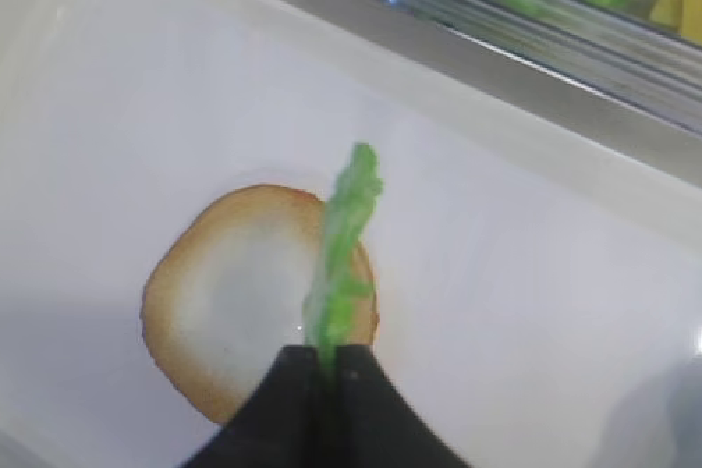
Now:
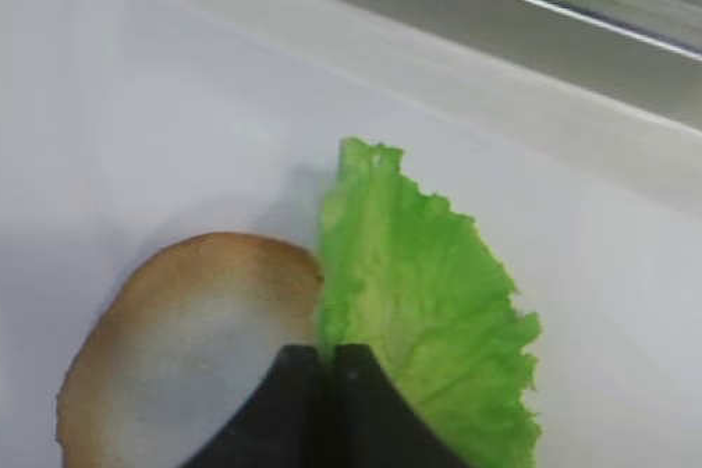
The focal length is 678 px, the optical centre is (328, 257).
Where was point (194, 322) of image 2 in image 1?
[244, 243]
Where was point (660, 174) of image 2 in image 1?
[570, 173]
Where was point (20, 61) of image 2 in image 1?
[140, 61]
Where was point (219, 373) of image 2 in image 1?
[257, 279]
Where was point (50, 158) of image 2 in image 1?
[154, 128]
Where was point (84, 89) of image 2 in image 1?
[183, 84]
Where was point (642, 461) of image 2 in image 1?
[541, 366]
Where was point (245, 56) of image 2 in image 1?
[297, 71]
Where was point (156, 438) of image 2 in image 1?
[209, 319]
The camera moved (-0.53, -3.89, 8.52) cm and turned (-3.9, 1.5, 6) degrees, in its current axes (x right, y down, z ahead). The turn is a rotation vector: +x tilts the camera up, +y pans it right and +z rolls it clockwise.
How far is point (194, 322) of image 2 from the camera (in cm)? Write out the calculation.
Same point in image 1: (244, 243)
Lens distortion: small
Without the rotation = (244, 243) rotated by (3.9, -1.5, -6) degrees = (222, 207)
Disparity in y = 207 - 322 = -115 px
Pixels from centre = 207 - 257 = -50 px
Depth = (focal length * move down - pixels from centre * move ahead) / disparity = (678 * (-3.89) - (-50) * 8.52) / (-115) = (-2637.42 - (-426)) / (-115) = -2211.42 / (-115) = 19.2 cm
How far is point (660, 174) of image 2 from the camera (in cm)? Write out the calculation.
Same point in image 1: (570, 173)
Lens distortion: small
Without the rotation = (570, 173) rotated by (3.9, -1.5, -6) degrees = (540, 103)
Disparity in x = 540 - 660 = -120 px
Pixels from centre = 540 - 328 = 212 px
Depth = (focal length * move right - pixels from centre * move ahead) / disparity = (678 * (-0.53) - 212 * 8.52) / (-120) = (-359.34 - 1806.24) / (-120) = -2165.58 / (-120) = 18.0 cm
